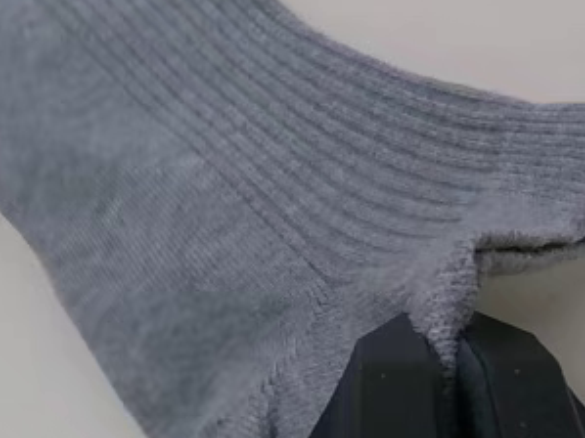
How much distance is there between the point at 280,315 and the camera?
13.0 cm

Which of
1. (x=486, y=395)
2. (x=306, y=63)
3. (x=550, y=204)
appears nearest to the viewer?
(x=486, y=395)

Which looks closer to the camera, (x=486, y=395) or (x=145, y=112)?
(x=486, y=395)

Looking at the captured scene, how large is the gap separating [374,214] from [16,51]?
0.103m

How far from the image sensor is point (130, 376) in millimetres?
138

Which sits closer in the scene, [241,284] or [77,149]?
[241,284]

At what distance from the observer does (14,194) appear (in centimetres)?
17.4

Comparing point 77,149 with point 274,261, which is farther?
point 77,149

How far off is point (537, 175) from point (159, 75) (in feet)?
0.295

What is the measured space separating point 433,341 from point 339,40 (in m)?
0.104

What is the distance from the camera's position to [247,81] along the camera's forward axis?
0.163m

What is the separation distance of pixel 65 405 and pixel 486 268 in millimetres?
84

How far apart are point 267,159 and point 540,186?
0.055 m

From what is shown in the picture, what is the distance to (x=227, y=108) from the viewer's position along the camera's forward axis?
0.161 meters

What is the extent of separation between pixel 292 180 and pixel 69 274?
4.9 cm

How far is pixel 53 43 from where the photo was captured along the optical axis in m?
0.185

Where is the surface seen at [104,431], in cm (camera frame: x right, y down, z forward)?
(-3.3, 3.8, 13.8)

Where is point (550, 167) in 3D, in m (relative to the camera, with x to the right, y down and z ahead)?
(0.041, -0.008, 0.117)

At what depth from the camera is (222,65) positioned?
0.168m

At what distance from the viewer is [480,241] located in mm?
103

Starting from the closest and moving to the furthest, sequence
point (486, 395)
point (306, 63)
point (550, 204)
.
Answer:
point (486, 395) < point (550, 204) < point (306, 63)

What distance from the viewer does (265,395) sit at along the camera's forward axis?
12.1 cm

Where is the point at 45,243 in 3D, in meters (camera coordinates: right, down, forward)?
(-0.050, 0.005, 0.164)
